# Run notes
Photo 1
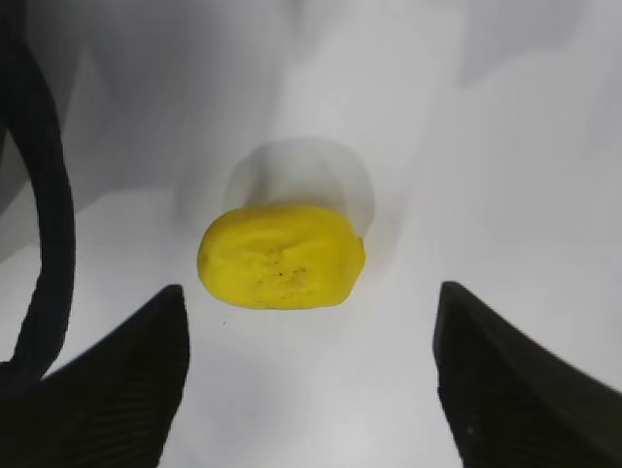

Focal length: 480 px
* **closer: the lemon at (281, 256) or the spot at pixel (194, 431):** The lemon at (281, 256)
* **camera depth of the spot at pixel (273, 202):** 237mm
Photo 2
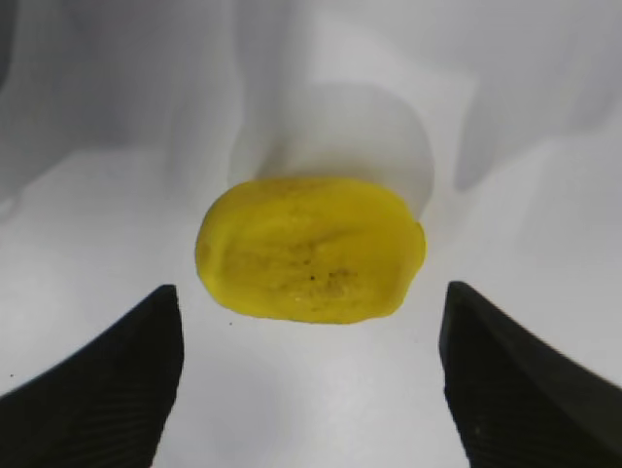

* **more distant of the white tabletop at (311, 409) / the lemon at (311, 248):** The white tabletop
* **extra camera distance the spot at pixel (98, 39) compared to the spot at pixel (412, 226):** 29mm
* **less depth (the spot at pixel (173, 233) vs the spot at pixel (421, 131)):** The spot at pixel (421, 131)
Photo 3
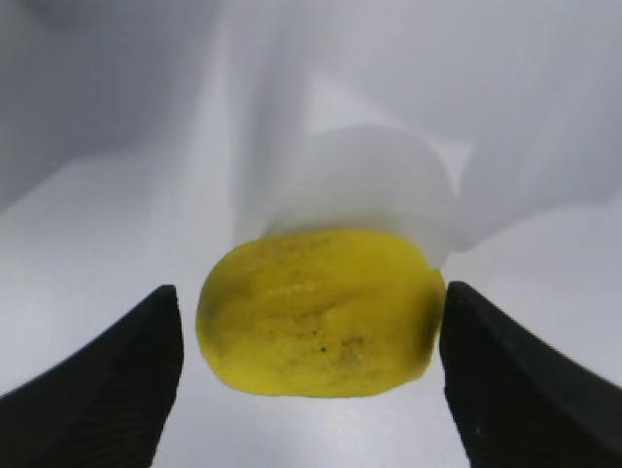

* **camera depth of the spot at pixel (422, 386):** 169mm
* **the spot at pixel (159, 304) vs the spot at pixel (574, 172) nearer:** The spot at pixel (159, 304)
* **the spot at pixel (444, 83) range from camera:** 146mm
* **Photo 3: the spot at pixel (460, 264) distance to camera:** 157mm
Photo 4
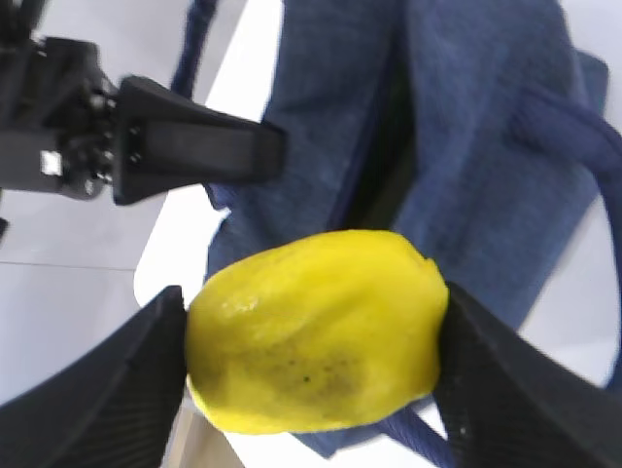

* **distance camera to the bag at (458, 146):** 174mm
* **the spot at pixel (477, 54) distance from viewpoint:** 169mm
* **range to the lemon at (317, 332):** 100mm
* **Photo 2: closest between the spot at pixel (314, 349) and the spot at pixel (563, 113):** The spot at pixel (563, 113)
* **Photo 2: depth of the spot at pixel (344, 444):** 207mm
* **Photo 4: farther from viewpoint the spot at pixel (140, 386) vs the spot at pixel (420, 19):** The spot at pixel (420, 19)
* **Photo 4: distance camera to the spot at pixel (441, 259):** 185mm
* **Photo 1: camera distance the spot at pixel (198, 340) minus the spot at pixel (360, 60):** 38mm
